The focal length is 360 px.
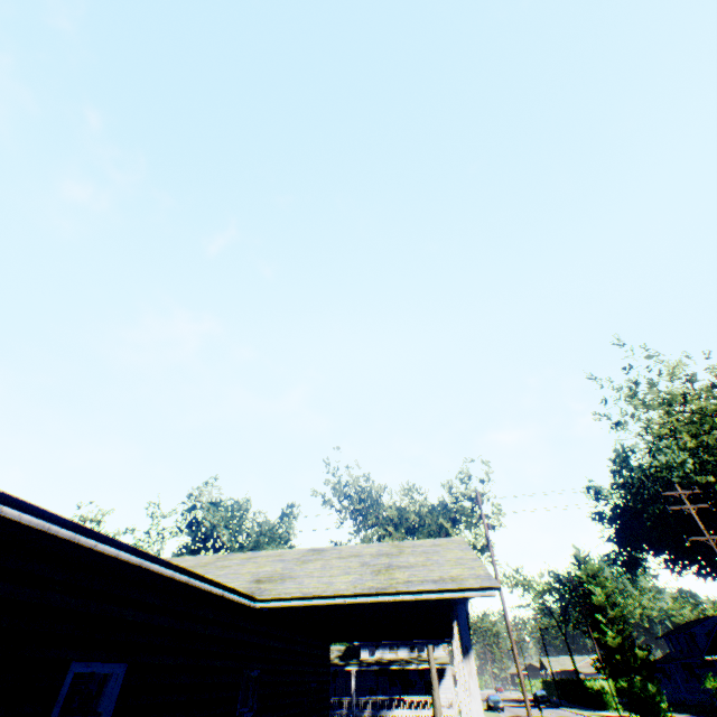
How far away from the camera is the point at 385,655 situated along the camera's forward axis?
137ft

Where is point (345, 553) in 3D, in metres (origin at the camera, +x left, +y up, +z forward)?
(0.38, -5.75, 10.54)

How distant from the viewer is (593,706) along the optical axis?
46.3m

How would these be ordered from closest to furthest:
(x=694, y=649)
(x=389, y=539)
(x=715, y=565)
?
(x=389, y=539)
(x=715, y=565)
(x=694, y=649)

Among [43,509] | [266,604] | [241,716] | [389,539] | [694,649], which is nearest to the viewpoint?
[43,509]

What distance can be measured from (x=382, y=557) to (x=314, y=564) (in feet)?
5.93

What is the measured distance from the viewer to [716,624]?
32188 mm

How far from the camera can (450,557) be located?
870 centimetres

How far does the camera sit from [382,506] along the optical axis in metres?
36.8

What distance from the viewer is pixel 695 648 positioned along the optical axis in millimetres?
54969

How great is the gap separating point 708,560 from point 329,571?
69252 millimetres

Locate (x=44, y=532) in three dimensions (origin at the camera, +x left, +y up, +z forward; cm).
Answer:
(282, -156, 321)

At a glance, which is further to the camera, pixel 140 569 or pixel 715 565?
pixel 715 565

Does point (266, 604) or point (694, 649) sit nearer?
point (266, 604)

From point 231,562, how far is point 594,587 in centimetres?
6261

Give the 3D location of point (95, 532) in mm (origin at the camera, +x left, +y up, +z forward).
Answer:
(2602, -1725, 3551)

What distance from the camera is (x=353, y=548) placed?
11.5m

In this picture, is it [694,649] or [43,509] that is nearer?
[43,509]

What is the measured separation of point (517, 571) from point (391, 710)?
50.0 m

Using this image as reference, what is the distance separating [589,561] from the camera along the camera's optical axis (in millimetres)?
54938

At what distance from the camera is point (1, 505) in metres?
2.87

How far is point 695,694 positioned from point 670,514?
78.6 feet

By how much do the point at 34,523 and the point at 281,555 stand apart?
31.6 feet
